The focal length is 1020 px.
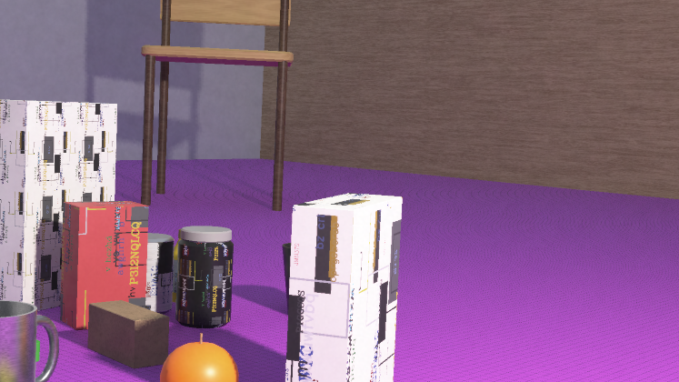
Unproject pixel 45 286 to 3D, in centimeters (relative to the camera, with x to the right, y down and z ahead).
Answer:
(-42.2, 13.8, 145.4)

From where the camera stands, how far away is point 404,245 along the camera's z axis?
2.334 meters

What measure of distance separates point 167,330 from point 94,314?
105 millimetres

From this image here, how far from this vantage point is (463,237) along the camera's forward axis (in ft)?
8.265

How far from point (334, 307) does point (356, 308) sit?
2.7 centimetres

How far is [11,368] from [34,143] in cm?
55.2

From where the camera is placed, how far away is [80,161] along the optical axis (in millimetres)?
1499

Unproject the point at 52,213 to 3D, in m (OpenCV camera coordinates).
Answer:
(-0.413, 0.032, 1.454)

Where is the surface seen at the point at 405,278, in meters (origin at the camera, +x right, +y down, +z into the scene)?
(0.122, 0.161, 1.873)

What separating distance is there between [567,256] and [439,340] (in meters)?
0.958

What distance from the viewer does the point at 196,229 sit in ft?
4.576

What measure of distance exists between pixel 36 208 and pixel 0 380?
0.539 m

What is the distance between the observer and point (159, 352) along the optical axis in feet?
3.884

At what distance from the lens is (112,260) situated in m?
1.356

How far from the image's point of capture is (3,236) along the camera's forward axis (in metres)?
1.424

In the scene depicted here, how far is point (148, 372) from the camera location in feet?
3.780

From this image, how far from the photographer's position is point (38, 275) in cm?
143.9
